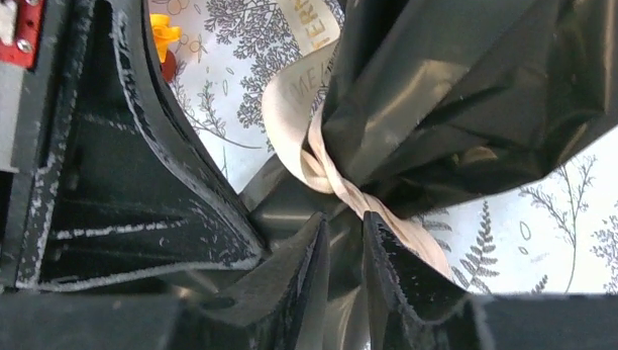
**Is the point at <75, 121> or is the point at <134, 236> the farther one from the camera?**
The point at <134, 236>.

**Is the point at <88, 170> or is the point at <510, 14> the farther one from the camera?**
The point at <88, 170>.

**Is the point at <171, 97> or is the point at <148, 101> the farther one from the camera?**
The point at <171, 97>.

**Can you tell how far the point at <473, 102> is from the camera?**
Roughly 0.130 meters.

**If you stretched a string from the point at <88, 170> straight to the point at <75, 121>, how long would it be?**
Roughly 0.022 meters.

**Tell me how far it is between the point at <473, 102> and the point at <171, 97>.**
Roughly 0.099 meters.

